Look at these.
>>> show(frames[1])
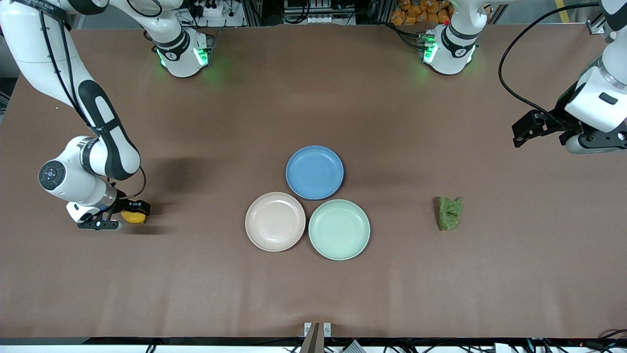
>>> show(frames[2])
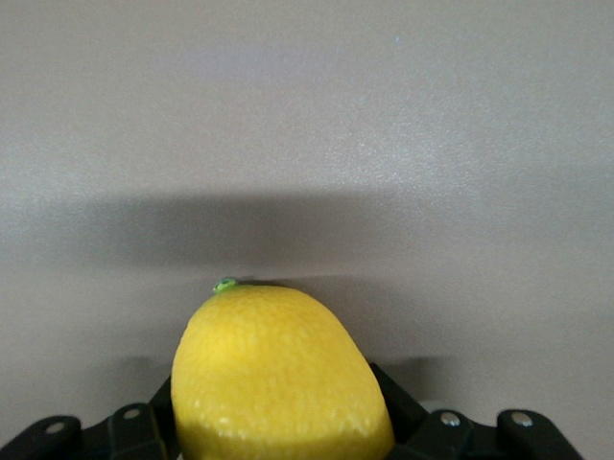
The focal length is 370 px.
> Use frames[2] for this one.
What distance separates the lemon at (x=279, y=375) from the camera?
104 mm
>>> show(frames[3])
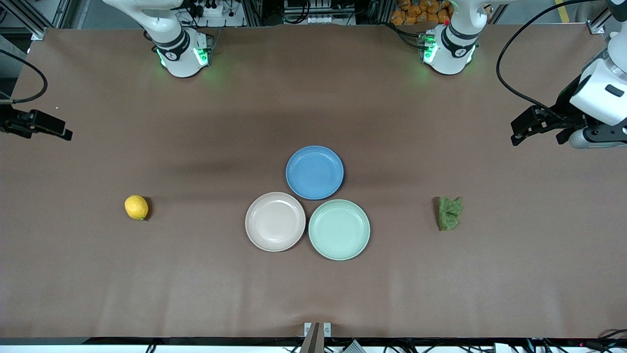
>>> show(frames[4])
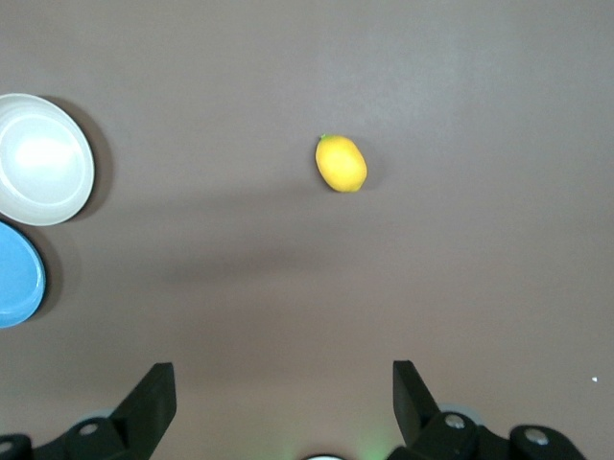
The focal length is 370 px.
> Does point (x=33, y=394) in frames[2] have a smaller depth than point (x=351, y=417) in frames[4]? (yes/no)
Yes
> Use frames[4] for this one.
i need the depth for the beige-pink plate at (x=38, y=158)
573 mm
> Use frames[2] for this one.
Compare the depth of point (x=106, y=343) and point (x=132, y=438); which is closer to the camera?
Point (x=132, y=438)
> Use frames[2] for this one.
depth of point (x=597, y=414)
145 mm
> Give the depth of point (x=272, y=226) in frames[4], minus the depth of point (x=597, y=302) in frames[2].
448 mm
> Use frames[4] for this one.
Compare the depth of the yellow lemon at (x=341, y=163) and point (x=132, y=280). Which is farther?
Point (x=132, y=280)
